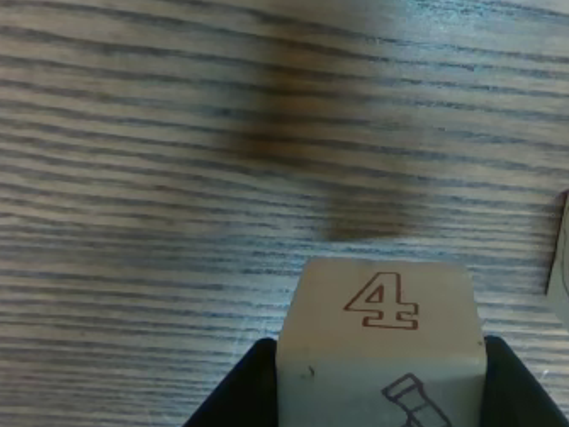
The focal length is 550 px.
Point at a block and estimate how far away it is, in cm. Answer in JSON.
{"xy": [383, 346], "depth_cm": 8.0}
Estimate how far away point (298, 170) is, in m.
0.131
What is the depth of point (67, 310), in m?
0.137
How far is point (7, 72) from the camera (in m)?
0.122
